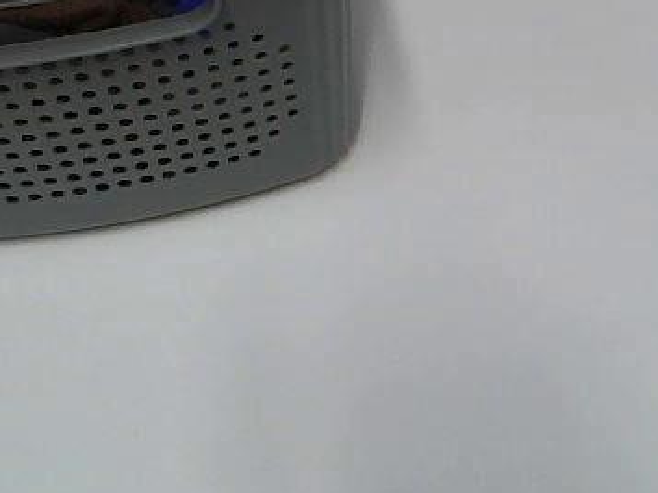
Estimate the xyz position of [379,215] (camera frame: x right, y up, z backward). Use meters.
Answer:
(0.025, 0.015, -0.448)

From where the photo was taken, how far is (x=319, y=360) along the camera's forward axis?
40.5 cm

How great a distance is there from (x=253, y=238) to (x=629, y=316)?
17.6 centimetres

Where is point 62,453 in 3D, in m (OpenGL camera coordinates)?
(-0.110, -0.085, -0.389)

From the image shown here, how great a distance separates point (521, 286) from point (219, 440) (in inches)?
5.89

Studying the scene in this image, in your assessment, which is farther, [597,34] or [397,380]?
[597,34]

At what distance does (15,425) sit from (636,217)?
29.5cm

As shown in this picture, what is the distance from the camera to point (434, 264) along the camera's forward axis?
1.409 feet

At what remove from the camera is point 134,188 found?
425 millimetres

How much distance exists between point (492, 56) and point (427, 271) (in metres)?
0.148

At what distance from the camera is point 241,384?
40.1 centimetres

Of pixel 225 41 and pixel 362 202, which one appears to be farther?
pixel 362 202

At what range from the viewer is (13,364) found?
41.5cm

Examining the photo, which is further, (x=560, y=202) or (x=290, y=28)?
(x=560, y=202)

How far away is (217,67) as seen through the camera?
0.374 m

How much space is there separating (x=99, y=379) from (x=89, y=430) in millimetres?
24

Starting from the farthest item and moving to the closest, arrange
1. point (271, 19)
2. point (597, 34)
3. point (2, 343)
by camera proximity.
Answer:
point (597, 34)
point (2, 343)
point (271, 19)

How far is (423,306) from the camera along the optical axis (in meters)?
0.416

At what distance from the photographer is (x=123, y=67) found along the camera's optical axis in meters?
0.360

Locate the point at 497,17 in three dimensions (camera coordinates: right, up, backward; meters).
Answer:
(0.098, 0.133, -0.523)

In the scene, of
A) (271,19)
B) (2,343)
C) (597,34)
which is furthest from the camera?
(597,34)

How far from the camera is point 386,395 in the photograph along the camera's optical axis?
393 millimetres
